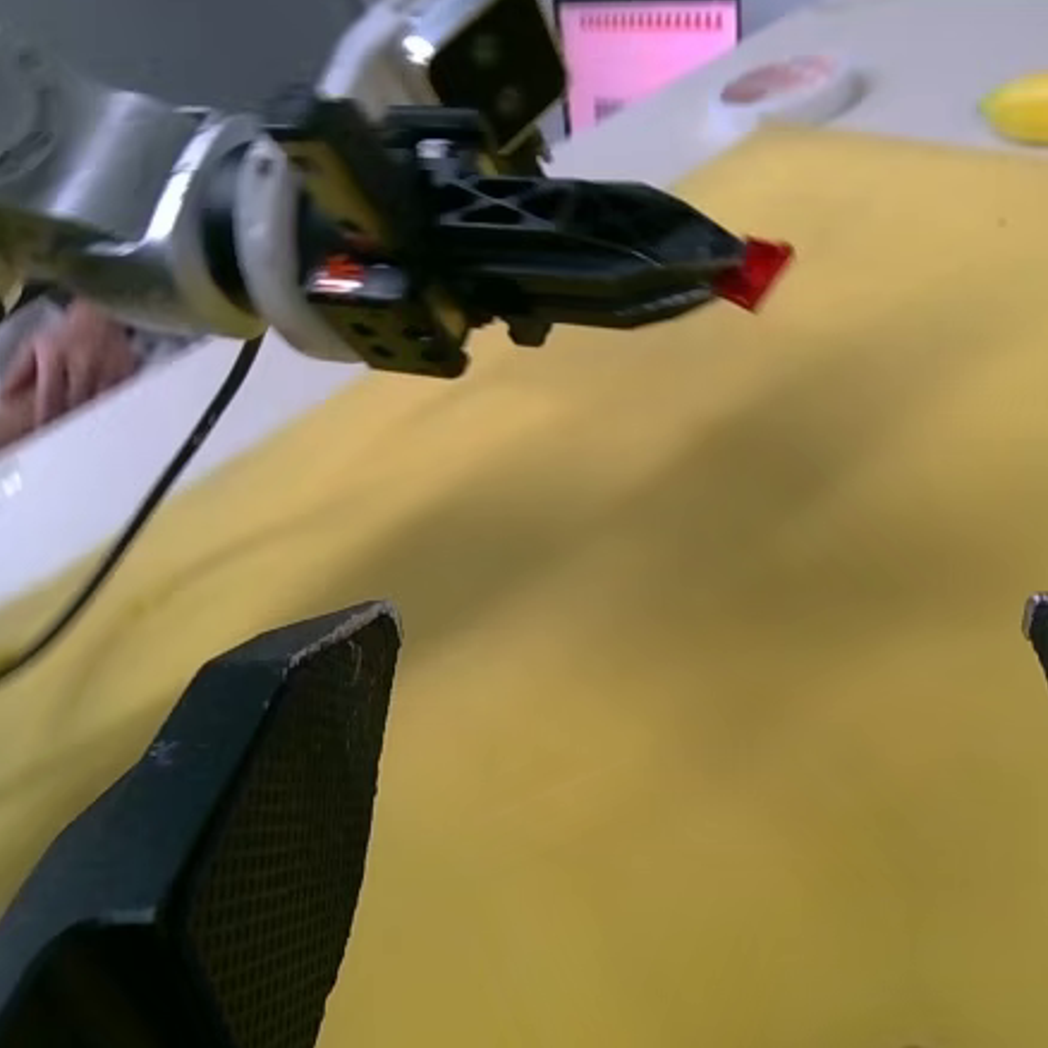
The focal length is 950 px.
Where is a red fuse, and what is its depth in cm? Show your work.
Pixel: (745, 283)
Opposite edges: (732, 300), (775, 242)
Span in the image = √((775 - 732)² + (300 - 242)²) = 72 px
Physical span ≈ 1.7 cm
Distance from the camera = focal length × physical span / span in the image = 950 × 1.7 / 72 = 22.4 cm
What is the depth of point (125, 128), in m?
0.256
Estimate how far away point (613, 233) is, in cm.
23.1
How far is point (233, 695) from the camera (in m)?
0.071
